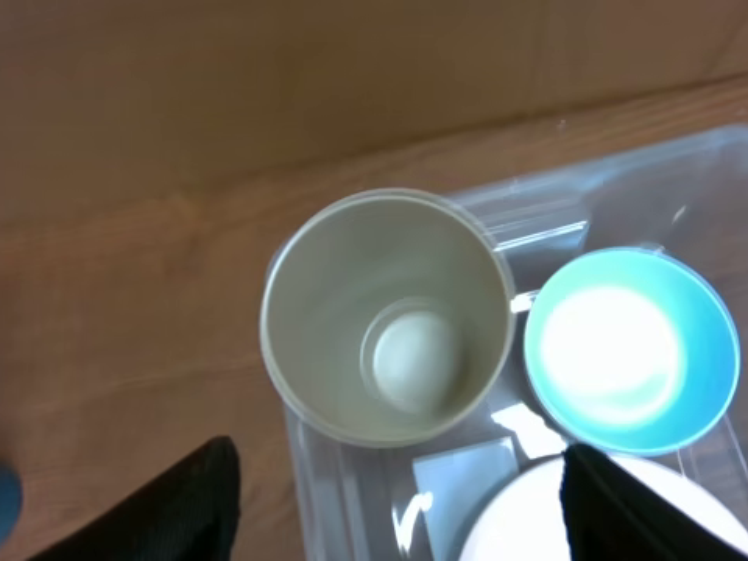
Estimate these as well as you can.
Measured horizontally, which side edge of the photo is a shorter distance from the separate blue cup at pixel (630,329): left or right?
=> Right.
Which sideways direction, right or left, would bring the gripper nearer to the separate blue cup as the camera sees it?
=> Right.
